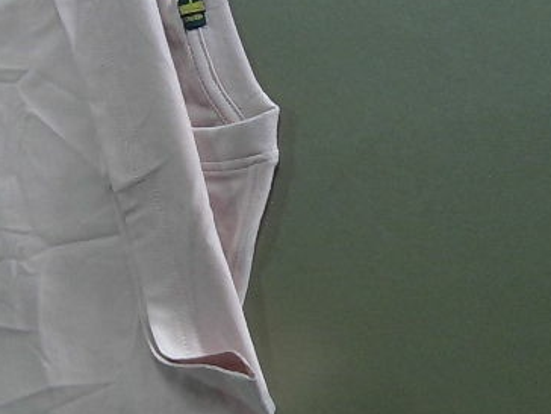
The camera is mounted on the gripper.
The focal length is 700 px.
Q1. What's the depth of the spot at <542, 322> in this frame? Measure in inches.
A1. 11.2in

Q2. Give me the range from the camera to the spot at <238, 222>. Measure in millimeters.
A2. 316mm

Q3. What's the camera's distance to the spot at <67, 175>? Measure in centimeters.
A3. 33.8cm

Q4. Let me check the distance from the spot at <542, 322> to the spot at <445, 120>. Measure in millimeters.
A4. 91mm

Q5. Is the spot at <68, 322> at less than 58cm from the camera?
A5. yes

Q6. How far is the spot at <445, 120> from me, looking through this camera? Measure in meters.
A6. 0.300m

